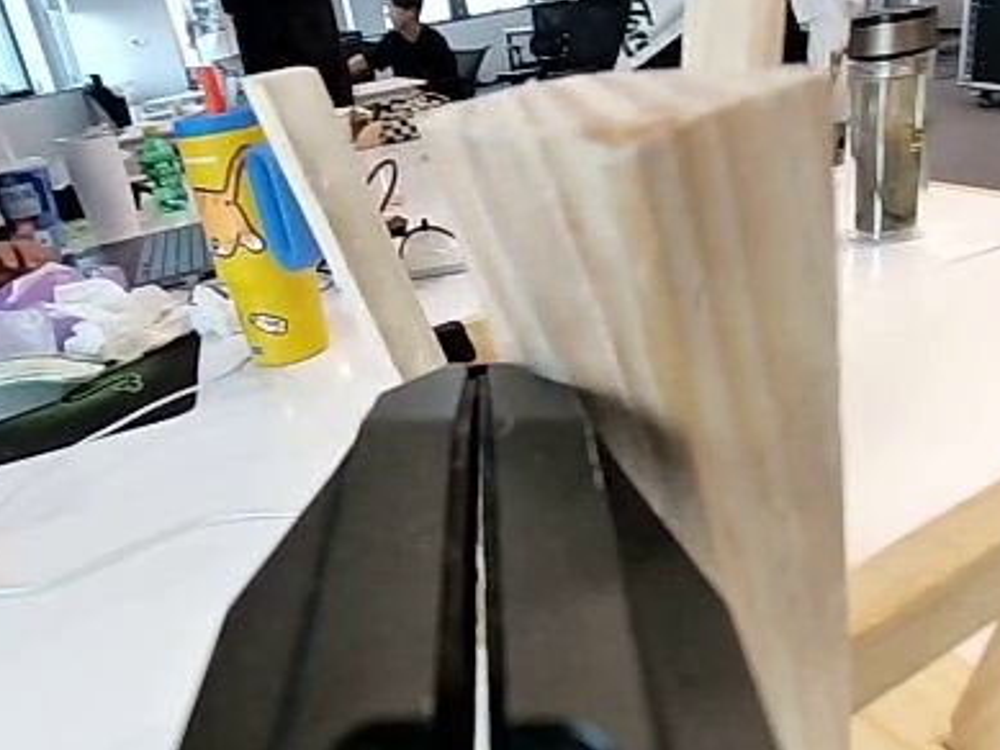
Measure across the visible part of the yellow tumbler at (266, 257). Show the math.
True size: about 20.3 cm
Endpoints: (210, 117), (307, 358)
Size in pixels = sqrt((307 - 210)^2 + (358 - 117)^2) = 260 px
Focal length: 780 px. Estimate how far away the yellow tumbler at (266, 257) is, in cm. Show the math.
Depth = focal length * true size / size in pixels = 780 * 20.3 / 260 = 60.9 cm
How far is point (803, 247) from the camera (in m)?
0.089
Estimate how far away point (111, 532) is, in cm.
45.2
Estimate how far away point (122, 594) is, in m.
0.397
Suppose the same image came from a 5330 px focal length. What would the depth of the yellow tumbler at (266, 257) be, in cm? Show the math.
Depth = focal length * true size / size in pixels = 5330 * 20.3 / 260 = 416.1 cm
